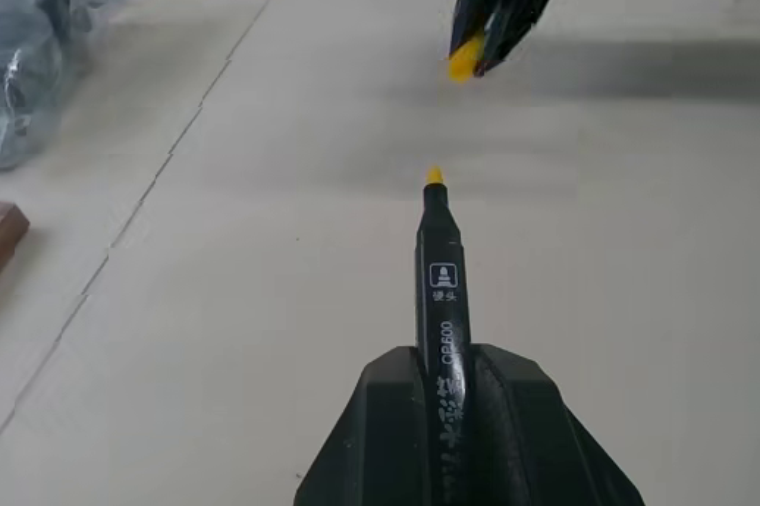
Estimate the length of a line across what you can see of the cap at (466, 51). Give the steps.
Physical size ≈ 2.3 cm
Edge pixels: (455, 79), (474, 35)
Apparent size = √((474 - 455)² + (79 - 35)²) = 48 px
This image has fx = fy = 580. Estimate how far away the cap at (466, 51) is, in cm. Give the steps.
Distance = focal length · physical size / apparent size = 580 · 2.3 / 48 = 27.8 cm
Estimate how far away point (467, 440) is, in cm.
8.1
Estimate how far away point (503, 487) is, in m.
0.07
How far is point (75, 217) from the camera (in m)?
0.31
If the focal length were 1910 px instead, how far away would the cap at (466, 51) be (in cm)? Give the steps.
Distance = focal length · physical size / apparent size = 1910 · 2.3 / 48 = 91.5 cm
